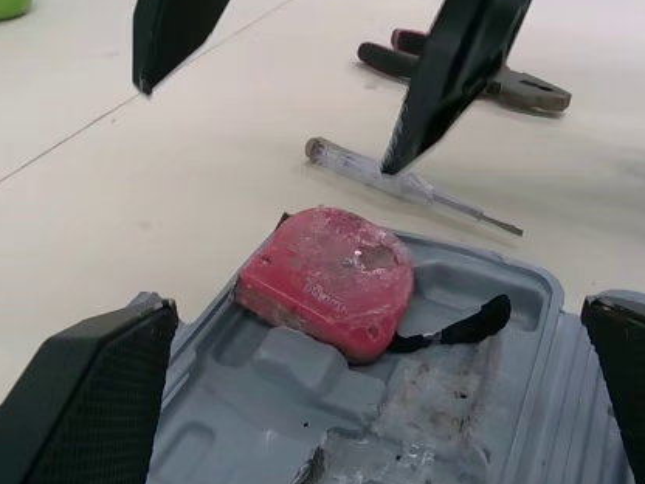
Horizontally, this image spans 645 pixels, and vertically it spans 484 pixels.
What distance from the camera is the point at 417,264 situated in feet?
0.82

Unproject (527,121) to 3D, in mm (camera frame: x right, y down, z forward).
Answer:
(121, -70, 361)

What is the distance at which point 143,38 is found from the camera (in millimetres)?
172

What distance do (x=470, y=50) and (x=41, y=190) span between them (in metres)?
0.26

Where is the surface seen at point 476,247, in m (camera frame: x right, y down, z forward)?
(0.062, 0.003, 0.245)

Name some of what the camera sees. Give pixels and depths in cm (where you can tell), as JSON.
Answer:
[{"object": "thin clear-handled screwdriver", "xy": [408, 185]}, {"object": "pliers", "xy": [541, 93], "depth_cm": 36.7}, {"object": "red tape measure", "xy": [324, 278], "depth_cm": 23.2}]

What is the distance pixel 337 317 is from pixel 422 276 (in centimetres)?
4.9

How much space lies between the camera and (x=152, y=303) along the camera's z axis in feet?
0.31

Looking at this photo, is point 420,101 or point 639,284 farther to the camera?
point 639,284

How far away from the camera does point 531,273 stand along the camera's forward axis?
0.771ft

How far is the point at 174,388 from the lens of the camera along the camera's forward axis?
19.8 cm

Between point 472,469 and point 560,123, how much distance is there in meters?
0.25

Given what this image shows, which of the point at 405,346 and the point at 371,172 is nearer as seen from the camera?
the point at 405,346

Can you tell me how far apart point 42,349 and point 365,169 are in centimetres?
25.5

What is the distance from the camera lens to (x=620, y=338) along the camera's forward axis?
0.295ft

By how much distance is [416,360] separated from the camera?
21.1cm

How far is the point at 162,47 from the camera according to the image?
0.17 meters

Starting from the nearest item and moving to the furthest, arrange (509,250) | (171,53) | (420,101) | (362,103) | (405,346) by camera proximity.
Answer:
(420,101), (171,53), (405,346), (509,250), (362,103)
